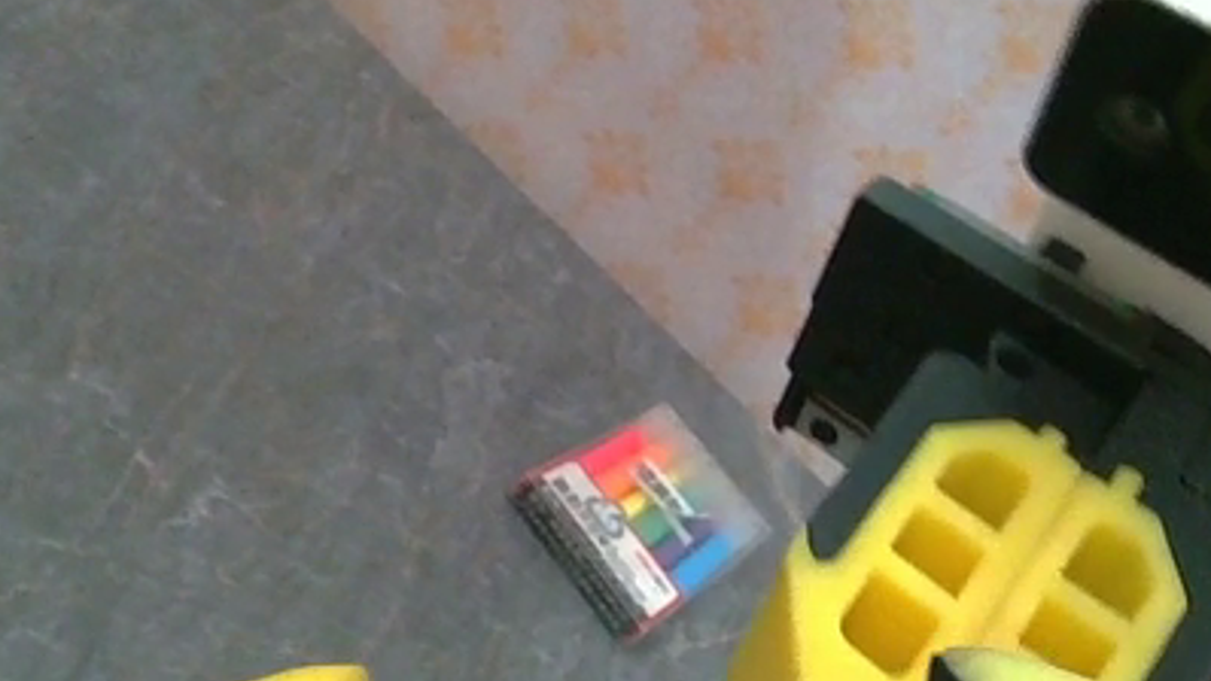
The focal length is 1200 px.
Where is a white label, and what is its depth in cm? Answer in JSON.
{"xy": [631, 563], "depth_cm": 58.5}
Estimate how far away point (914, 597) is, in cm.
15.0
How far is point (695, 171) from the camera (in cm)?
80.9
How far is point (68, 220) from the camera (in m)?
0.539
